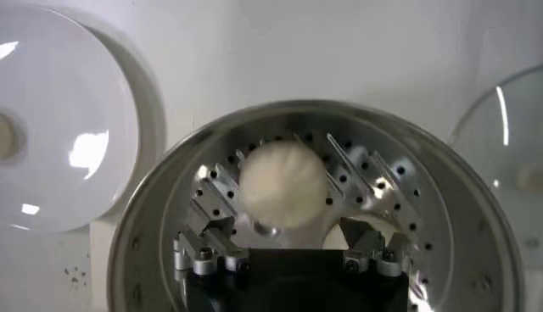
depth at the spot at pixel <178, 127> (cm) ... 41
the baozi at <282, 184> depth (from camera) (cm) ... 22
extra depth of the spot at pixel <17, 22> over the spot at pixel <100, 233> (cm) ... 16
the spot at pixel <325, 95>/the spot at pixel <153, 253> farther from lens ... spot at pixel <325, 95>
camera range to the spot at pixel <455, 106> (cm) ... 38
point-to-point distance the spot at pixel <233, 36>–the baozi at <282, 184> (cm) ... 26
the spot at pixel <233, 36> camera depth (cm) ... 39
